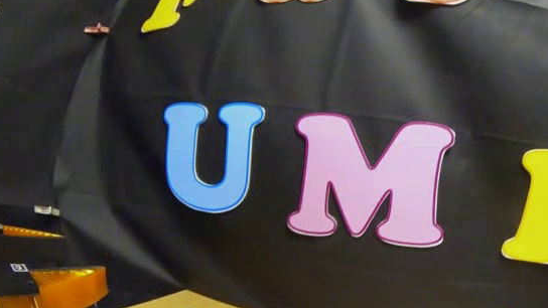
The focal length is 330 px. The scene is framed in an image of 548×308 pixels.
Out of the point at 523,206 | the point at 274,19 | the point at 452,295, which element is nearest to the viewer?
the point at 523,206

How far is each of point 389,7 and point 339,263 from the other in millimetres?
723

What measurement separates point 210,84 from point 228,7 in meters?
0.26

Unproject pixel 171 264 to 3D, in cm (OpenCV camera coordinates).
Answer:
(-36.8, 38.3, 98.3)

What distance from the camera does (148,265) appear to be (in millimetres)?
1012

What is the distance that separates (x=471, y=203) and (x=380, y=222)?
211 mm

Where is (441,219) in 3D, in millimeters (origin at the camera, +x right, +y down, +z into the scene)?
(354, 164, 612)

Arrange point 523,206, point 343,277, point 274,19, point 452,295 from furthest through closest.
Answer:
point 274,19, point 343,277, point 452,295, point 523,206

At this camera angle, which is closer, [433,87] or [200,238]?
[433,87]

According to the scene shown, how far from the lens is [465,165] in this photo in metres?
0.59

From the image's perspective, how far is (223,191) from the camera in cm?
83.5

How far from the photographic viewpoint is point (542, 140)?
51.5cm

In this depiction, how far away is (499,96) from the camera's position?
0.56 m

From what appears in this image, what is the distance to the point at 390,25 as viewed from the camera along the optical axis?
0.69 m

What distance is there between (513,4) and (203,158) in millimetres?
910

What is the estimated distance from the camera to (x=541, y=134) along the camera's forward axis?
1.693 feet

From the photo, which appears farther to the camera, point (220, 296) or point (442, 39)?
point (220, 296)

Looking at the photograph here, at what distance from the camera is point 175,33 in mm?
939

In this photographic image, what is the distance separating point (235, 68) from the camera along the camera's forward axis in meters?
0.83

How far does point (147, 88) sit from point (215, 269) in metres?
0.64

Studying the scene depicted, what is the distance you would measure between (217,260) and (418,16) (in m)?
0.91

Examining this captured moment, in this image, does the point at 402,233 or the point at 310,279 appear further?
the point at 310,279

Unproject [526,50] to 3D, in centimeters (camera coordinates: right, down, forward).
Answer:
(54.3, -29.1, 53.8)
